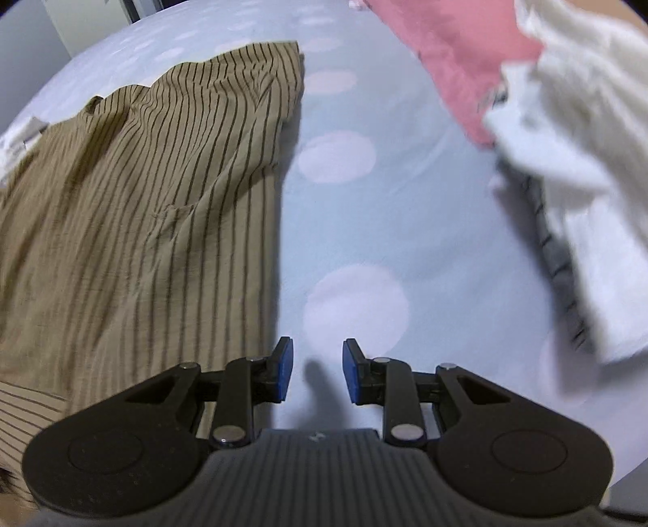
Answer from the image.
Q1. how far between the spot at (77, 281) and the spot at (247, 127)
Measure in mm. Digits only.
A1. 225

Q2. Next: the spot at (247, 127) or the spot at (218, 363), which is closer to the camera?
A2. spot at (218, 363)

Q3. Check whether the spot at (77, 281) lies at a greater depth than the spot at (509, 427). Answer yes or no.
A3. Yes.

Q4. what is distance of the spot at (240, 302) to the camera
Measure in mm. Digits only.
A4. 205

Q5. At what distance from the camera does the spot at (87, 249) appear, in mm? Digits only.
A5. 230

